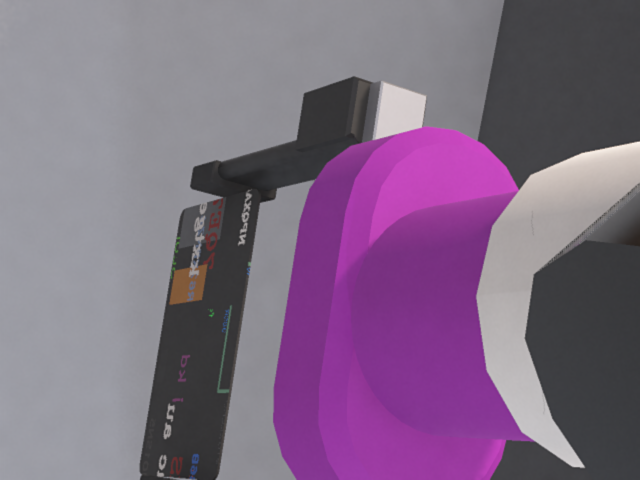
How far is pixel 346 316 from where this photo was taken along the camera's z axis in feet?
1.05

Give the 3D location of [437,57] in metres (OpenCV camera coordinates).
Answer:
(0.150, -0.233, 1.856)

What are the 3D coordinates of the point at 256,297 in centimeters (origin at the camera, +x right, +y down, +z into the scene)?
(-7.3, 6.6, 167.4)

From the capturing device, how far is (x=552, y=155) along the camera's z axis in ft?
3.73

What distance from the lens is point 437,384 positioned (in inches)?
11.61

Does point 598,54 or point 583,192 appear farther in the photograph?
point 598,54

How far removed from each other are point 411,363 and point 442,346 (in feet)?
0.04

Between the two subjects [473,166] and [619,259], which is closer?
[619,259]

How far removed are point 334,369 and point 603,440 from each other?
96mm

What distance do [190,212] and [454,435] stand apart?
173mm

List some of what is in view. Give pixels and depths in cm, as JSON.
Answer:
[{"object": "card", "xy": [200, 338], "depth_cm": 43.9}]

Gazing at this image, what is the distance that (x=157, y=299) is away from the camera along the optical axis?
1.66 meters

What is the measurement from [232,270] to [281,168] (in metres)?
0.04

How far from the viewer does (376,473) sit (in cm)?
32.0

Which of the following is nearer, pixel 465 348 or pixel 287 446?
pixel 465 348

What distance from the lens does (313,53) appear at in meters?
1.84

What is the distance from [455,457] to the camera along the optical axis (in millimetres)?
331

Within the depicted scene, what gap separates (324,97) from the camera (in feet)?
1.25
